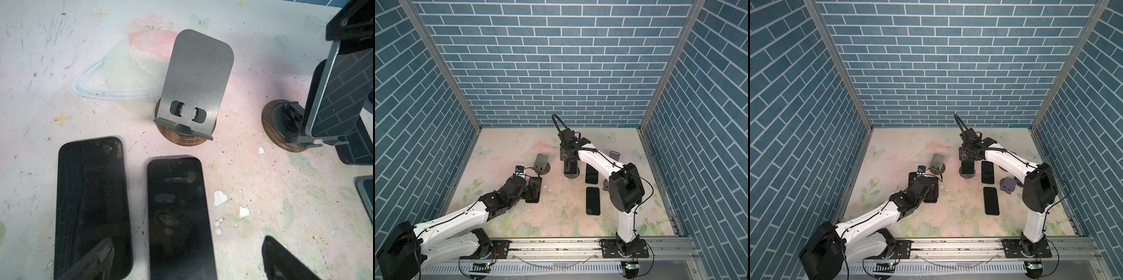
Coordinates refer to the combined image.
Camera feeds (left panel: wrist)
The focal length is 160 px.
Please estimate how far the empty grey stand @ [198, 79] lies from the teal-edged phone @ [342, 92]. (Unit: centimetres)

15.5 centimetres.

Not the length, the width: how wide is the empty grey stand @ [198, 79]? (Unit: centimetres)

6.8 centimetres.

